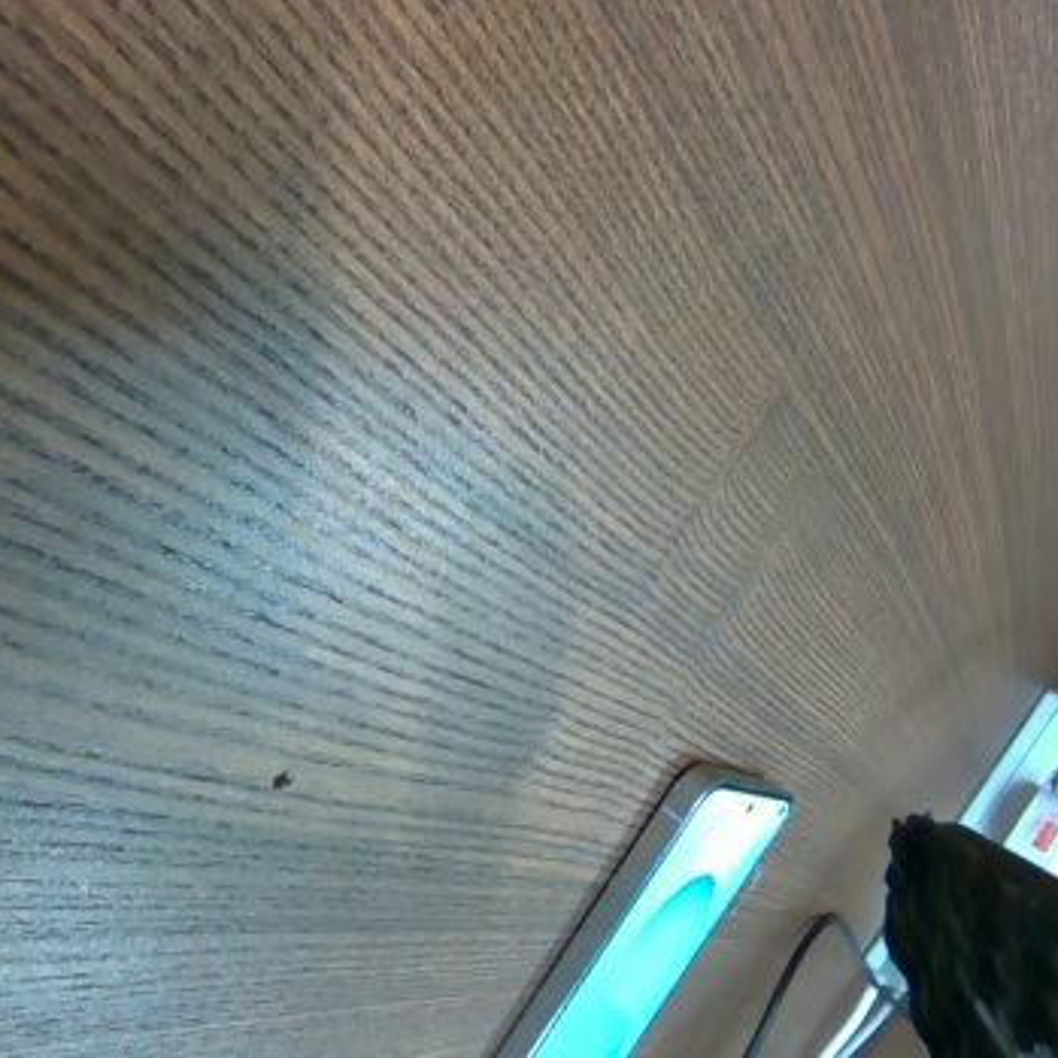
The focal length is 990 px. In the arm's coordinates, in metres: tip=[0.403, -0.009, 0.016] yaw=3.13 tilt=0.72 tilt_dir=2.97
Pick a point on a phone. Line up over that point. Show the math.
Phone: pixel (680, 877)
Where the gripper would land: (255, 678)
Offset right in the picture ≈ 0.102 m
Offset up in the picture ≈ -0.121 m
Picture right, in the arm's axes = (cos(yaw), sin(yaw)) = (cos(3.13), sin(3.13)) = (-1.000, 0.012)
Picture up, in the arm's axes = (-sin(yaw), cos(yaw)) = (-0.012, -1.000)
Move = offset right × picture right + offset up × picture up = 0.102 × (-1.000, 0.012) + (-0.121) × (-0.012, -1.000) = (-0.101, 0.122) m
New position = tip + move = (0.403, -0.009) + (-0.101, 0.122) = (0.302, 0.113) m
Distance to move = √((-0.101)² + 0.122²) = 0.158 m
Lined up already (within 0.02 m)? 0.158 ≥ 0.02, so no
